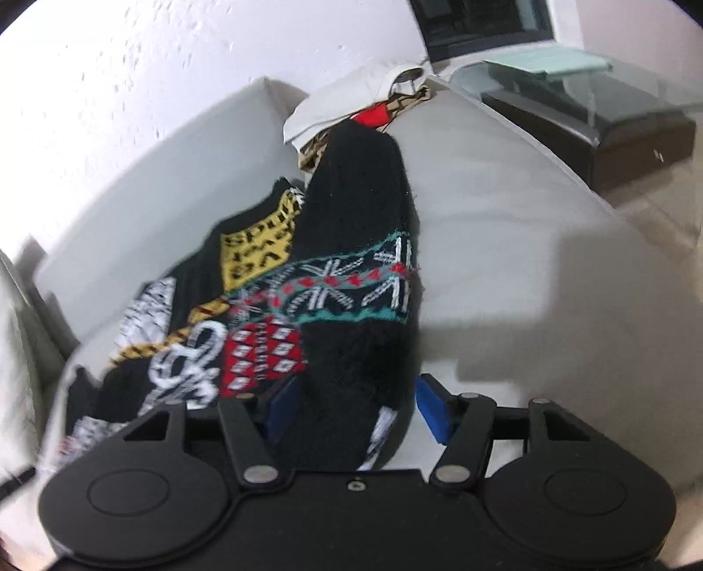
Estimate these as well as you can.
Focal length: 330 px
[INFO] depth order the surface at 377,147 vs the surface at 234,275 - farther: surface at 234,275
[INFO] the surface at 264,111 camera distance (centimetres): 51.6
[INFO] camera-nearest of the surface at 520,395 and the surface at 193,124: surface at 520,395
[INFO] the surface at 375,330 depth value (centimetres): 23.8
